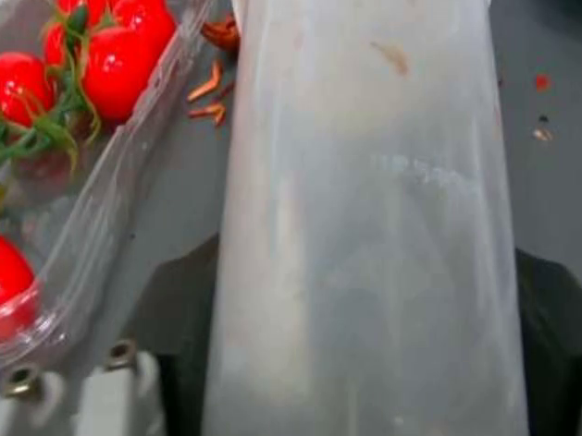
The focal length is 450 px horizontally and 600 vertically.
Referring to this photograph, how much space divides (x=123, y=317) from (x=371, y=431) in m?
0.099

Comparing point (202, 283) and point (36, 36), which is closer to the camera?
point (202, 283)

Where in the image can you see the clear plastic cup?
(365,209)

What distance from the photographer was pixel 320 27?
0.093 m

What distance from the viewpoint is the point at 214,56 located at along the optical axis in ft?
0.750

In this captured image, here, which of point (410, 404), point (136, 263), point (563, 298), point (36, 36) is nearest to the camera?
point (410, 404)

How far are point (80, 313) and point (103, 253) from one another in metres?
0.020

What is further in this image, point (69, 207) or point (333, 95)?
point (69, 207)

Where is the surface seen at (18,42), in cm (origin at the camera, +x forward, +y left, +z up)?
(23.1, 13.5, 6.5)

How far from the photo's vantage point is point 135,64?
189mm

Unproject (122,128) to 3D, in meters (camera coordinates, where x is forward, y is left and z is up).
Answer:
(0.179, 0.065, 0.026)

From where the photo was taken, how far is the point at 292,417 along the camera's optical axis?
0.072 m

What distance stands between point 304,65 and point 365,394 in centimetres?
5.0

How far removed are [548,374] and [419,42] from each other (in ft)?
0.185

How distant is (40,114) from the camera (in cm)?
18.7

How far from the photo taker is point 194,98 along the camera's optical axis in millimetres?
210

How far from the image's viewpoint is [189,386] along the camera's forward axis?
0.286ft

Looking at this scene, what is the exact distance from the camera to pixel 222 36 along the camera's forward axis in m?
0.220
